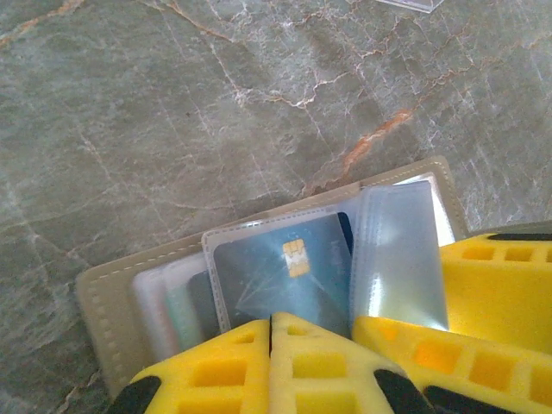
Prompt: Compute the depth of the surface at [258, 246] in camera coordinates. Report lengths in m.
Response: 0.103 m.

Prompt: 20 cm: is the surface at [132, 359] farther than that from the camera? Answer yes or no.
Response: No.

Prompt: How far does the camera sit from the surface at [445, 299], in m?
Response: 0.122 m.

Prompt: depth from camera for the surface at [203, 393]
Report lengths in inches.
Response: 2.3 in.

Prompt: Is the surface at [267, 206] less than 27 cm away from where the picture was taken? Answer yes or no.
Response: Yes.

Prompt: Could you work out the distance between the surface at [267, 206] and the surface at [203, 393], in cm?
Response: 6.7 cm.

